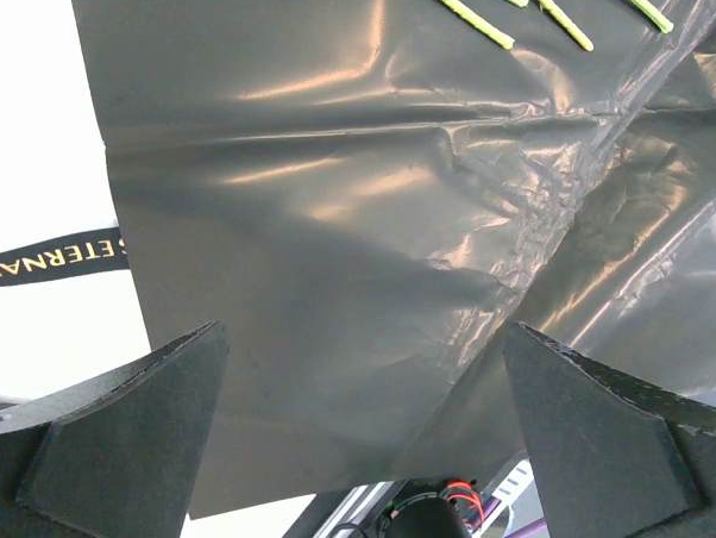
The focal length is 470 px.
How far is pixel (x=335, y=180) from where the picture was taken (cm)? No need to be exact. approx. 28 cm
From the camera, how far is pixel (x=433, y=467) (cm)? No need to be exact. approx. 36 cm
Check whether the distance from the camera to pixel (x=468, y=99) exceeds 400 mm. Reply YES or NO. NO
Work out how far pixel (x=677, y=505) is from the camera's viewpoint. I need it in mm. approx. 64 mm
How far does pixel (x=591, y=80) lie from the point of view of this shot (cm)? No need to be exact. approx. 30 cm
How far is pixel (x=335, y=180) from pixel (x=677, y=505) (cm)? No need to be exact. approx. 24 cm
